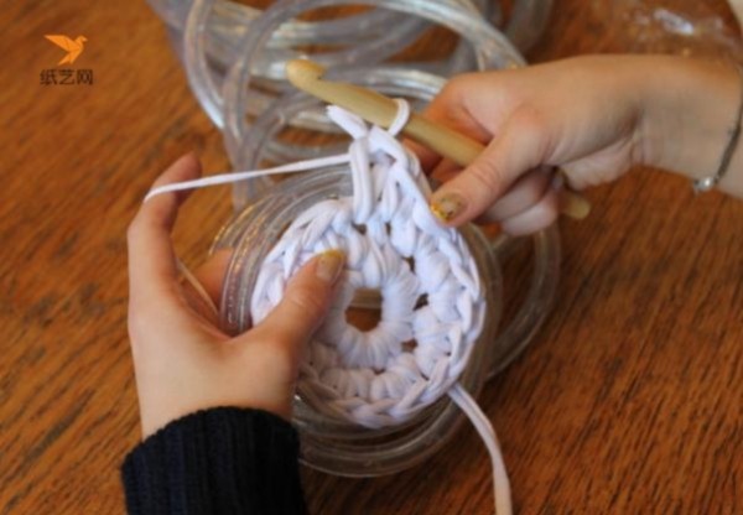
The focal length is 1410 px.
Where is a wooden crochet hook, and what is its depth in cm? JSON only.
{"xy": [412, 129], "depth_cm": 69.0}
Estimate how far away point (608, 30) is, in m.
0.93
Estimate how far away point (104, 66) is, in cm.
89.3
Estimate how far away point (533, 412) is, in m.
0.75
